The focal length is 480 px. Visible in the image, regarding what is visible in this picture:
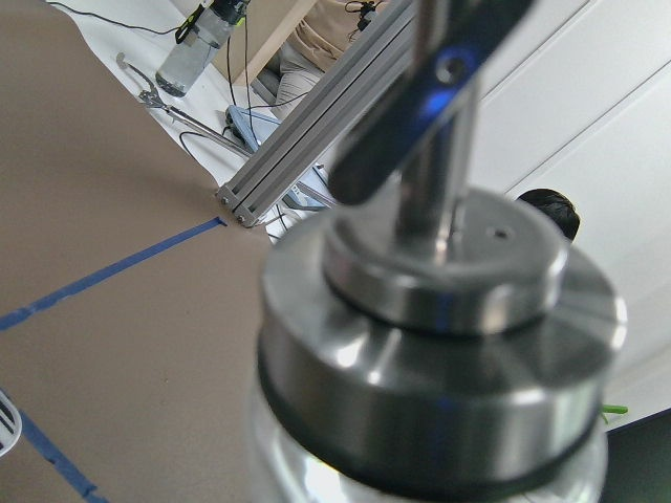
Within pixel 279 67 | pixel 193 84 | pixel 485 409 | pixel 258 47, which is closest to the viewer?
pixel 485 409

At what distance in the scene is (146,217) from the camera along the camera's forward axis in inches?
20.88

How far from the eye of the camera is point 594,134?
2.20 m

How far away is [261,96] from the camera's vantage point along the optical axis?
1.43 metres

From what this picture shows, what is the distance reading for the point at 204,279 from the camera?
0.54 metres

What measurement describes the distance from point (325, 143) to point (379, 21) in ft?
0.48

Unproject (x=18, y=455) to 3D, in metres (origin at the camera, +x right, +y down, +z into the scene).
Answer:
(-0.200, 0.129, 0.303)

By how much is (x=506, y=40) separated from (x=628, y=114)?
2.46 m

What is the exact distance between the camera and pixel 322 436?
0.12 metres

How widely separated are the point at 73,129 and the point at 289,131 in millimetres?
242

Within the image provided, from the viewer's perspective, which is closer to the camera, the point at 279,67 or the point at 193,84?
the point at 193,84

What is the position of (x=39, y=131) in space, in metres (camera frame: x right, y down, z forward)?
(-0.307, -0.123, 0.500)

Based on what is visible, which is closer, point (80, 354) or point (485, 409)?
point (485, 409)

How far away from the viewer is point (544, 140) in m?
2.27

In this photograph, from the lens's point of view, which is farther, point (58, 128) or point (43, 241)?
point (58, 128)

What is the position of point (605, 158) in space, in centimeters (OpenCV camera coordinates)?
(123.0, -41.8, 221.8)

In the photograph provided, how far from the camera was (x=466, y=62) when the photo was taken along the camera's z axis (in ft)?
0.32

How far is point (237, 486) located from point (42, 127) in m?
0.41

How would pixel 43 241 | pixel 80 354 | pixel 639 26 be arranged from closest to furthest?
pixel 80 354 → pixel 43 241 → pixel 639 26

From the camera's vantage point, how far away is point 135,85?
89.8 cm

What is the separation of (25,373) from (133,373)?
0.265 feet

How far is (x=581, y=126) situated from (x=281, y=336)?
2445 millimetres

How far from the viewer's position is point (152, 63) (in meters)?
1.01
